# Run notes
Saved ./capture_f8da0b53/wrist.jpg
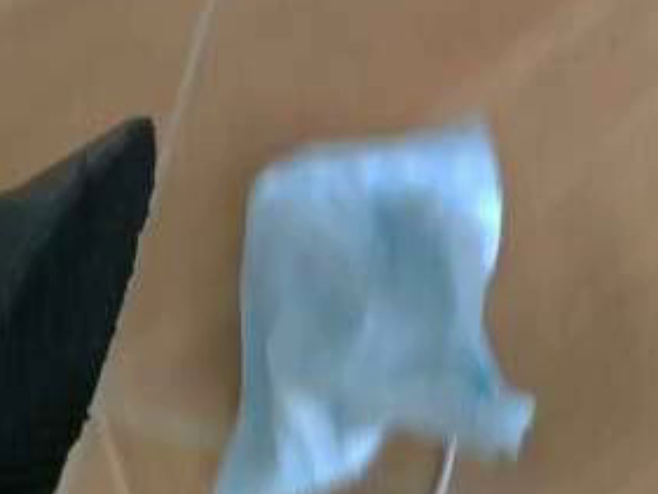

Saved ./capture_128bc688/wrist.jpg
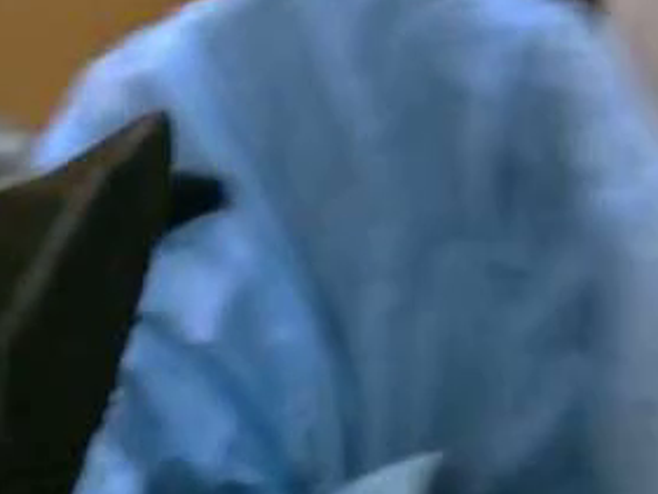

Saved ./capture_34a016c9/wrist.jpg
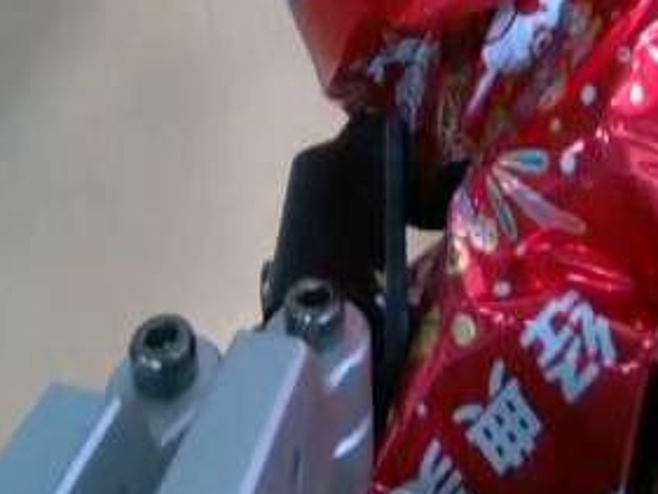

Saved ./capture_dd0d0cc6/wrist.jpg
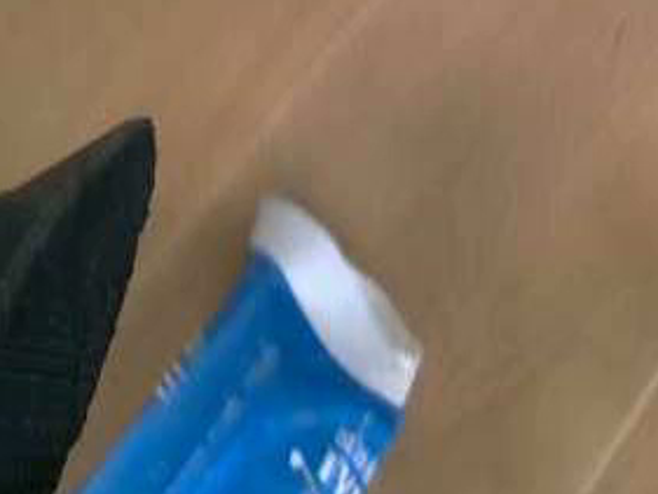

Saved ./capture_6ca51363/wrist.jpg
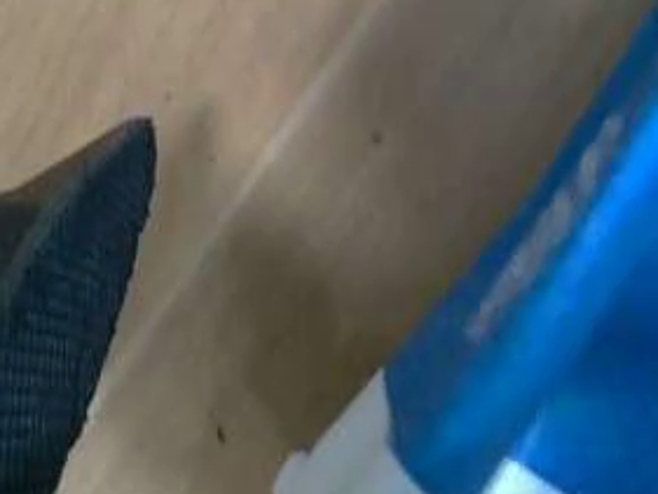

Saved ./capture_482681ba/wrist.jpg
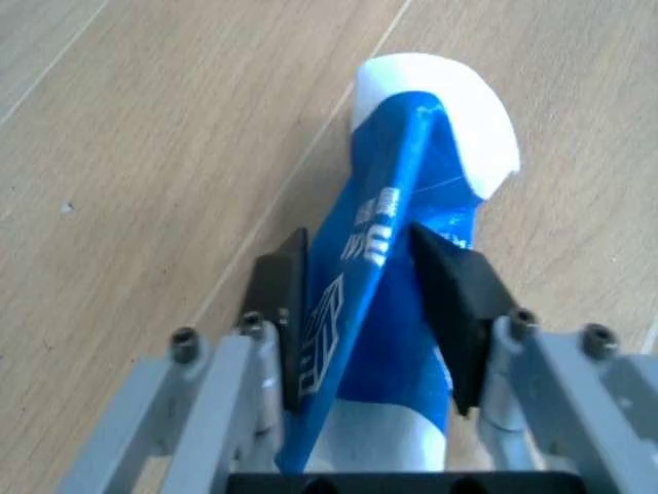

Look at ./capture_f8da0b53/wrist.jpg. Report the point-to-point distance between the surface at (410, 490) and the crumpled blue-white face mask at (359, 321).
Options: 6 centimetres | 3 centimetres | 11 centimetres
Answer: 6 centimetres
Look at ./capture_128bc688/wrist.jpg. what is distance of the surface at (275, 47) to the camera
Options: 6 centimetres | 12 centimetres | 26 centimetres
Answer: 26 centimetres
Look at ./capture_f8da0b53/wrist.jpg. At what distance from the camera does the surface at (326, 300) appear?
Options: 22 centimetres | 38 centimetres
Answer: 22 centimetres
